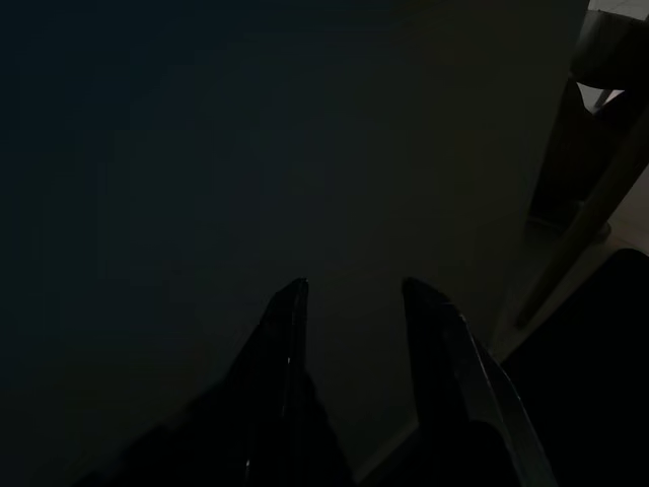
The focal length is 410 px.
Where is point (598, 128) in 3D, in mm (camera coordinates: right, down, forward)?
(552, -237, 816)

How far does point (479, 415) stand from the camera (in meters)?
0.07

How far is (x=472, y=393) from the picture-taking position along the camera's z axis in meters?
0.07

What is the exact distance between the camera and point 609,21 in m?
0.92

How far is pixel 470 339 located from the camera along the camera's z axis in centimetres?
8.1

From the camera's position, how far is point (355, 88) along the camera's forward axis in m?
0.26

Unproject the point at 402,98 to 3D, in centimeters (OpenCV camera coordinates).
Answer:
(5.5, -10.6, 29.3)

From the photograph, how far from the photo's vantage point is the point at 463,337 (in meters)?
0.08

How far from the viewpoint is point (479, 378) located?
72mm

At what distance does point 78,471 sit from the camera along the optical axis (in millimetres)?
303

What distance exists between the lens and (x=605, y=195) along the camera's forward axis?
2.460 feet

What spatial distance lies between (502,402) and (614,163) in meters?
0.85

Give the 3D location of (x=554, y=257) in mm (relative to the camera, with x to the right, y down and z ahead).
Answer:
(506, 25, 897)
